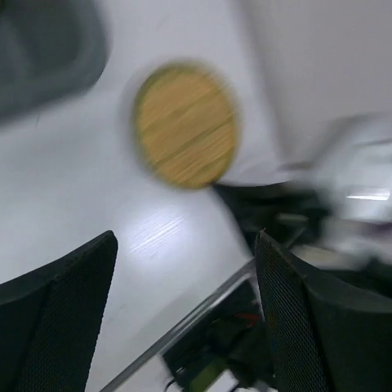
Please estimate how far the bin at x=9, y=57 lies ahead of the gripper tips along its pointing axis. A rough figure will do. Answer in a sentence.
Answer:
In the pointing direction, the distance still to close between the jaws and the bin at x=9, y=57 is 0.23 m.
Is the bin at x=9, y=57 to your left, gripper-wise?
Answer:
Yes.
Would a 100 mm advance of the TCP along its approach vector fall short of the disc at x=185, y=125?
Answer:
Yes.
